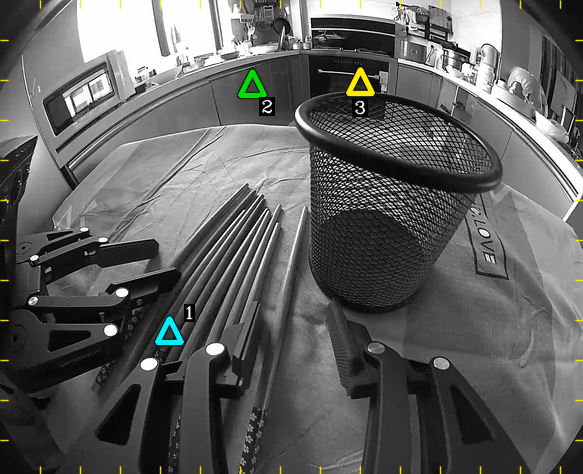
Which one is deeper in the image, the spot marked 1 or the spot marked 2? the spot marked 2
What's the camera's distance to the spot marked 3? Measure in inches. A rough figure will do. ~60 inches
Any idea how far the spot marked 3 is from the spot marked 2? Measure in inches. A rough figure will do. ~44 inches
